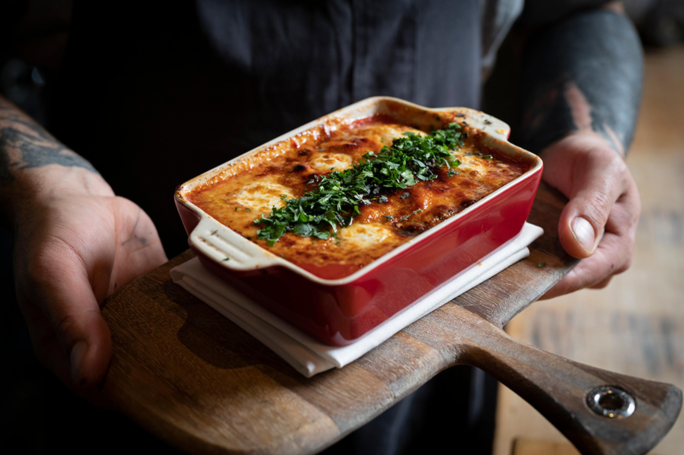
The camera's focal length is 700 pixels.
**Question:** What's the range from the camera to the spot at pixel (599, 388)? Report lengths in inches. Round it. Number only.
**Answer:** 14

**Question:** Depth estimate for the white cloth napkin at pixel (327, 354), please. Report lengths in inches. Round it. Number only.
**Answer:** 15

**Question:** Work out how far the ceramic baking dish at pixel (383, 274) is from the white cloth napkin at pixel (327, 354). Report lengths in inches. Round it. Number only.
**Answer:** 2

**Question:** Roughly how much farther back than the ceramic baking dish at pixel (383, 274) is the spot at pixel (347, 180)? Report lengths in inches. Round it. Number only.
**Answer:** 3

